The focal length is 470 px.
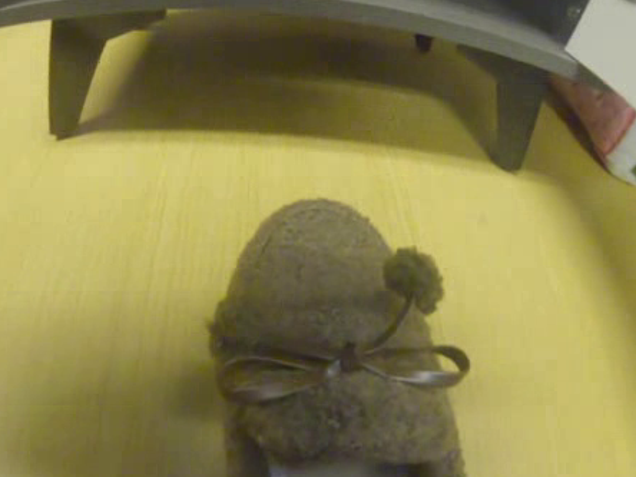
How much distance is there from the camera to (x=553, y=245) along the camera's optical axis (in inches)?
11.14

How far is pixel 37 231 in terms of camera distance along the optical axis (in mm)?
224

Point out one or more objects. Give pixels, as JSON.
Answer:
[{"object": "fuzzy brown shoe", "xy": [331, 354]}]

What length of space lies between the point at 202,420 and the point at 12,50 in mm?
491

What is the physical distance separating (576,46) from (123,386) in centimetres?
33.0

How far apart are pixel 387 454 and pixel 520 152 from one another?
10.95 inches

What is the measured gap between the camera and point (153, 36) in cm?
41.4

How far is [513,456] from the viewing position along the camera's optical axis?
0.180m

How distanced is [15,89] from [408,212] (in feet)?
1.128

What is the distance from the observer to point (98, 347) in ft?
0.605

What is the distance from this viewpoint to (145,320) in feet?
0.650

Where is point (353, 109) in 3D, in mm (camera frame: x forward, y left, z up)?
(348, -28, 114)

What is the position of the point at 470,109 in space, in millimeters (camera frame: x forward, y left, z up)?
(388, -133, 136)

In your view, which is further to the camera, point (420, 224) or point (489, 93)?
point (489, 93)

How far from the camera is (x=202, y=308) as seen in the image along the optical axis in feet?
0.679

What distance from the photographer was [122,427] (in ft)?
0.531

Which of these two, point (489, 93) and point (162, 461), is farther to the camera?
point (489, 93)

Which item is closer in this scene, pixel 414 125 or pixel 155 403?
pixel 155 403
